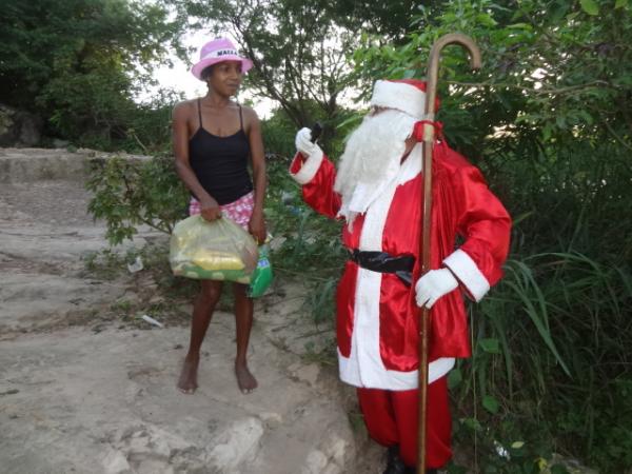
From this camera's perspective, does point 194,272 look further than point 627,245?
No

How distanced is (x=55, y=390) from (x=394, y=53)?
7.09 feet

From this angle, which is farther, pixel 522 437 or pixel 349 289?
pixel 522 437

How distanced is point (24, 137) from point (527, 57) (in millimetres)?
13162

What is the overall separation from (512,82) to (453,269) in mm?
898

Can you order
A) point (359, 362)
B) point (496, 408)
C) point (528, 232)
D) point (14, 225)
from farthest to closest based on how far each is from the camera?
1. point (14, 225)
2. point (528, 232)
3. point (496, 408)
4. point (359, 362)

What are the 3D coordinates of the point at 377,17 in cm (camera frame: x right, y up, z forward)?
(133, 475, 1121)

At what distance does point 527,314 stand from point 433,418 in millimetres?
972

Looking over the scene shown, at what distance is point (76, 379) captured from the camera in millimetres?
2410

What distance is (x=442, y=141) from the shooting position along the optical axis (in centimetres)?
197

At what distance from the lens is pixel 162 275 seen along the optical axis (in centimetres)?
384

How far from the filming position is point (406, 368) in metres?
1.94

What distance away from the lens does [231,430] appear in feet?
7.16

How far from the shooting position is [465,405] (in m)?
2.67

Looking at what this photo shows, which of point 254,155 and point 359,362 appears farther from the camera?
point 254,155

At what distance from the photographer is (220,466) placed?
2043mm

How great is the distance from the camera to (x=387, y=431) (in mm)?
2188

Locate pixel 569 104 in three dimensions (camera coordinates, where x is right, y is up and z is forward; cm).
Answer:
(102, 53, 208)

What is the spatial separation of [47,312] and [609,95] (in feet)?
10.6

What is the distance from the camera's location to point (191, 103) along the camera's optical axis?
2277 mm

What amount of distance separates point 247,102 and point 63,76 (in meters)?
4.32

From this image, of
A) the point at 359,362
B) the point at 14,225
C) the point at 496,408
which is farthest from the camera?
the point at 14,225

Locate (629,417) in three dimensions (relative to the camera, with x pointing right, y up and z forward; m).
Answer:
(1.55, -0.89, 2.57)
